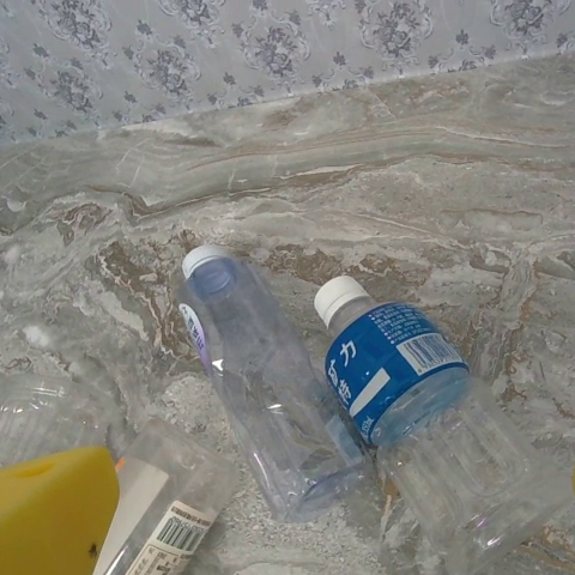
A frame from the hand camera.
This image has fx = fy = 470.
If the barcode label at pixel 176,533 stays put, which way does the blue-labelled bottle at pixel 399,373 go to reach it, right or left?

left

If the gripper has to get away from the barcode label at pixel 176,533, which way should it move vertically in the image, down or up?

up

To get the barcode label at pixel 176,533 to the blue-labelled bottle at pixel 399,373, which way does it have to go in the frame: down or up?

up

fingertips short of the barcode label at pixel 176,533 after moving the gripper 4.9 cm forward? (yes/no)

yes

